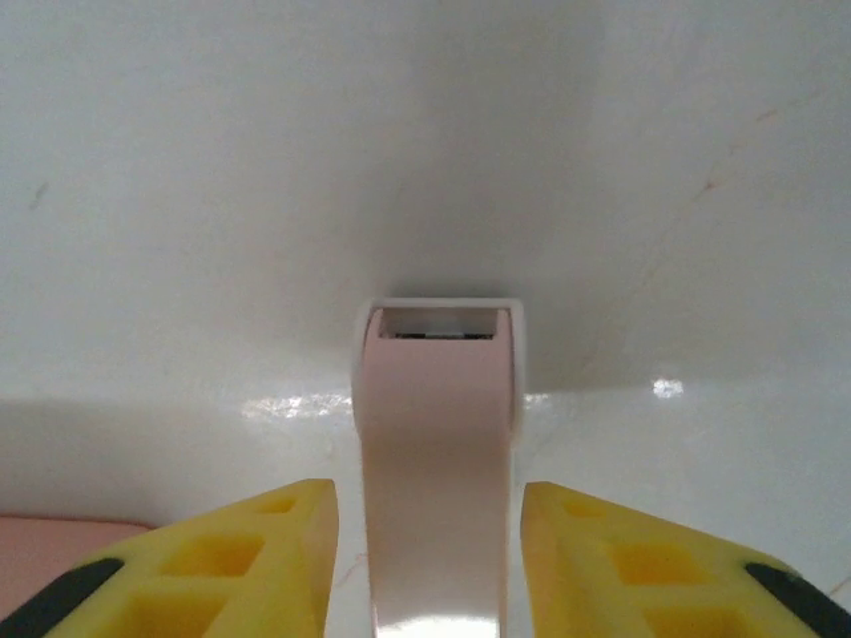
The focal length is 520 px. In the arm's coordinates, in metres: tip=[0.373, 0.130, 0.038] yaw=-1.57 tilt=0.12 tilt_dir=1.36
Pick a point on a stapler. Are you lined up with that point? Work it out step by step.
Stapler: pixel (436, 440)
Going straight down, the gripper lands at: (430, 505)
Error right in the image ≈ 0.002 m
Error up in the image ≈ 0.021 m
Image right, in the arm's axes = (cos(yaw), sin(yaw)) = (cos(-1.57), sin(-1.57)) = (0.001, -1.000)
Image up, in the arm's axes = (-sin(yaw), cos(yaw)) = (1.000, 0.001)
Move = error right * image right + error up * image up = 0.002 * (0.001, -1.000) + 0.021 * (1.000, 0.001) = (0.021, -0.002) m
Goal = tip + move = (0.373, 0.130) + (0.021, -0.002) = (0.394, 0.128) m
Length of the move = sqrt(0.021^2 + (-0.002)^2) = 0.021 m
Lined up (within 0.02 m)? 0.021 >= 0.02, so no
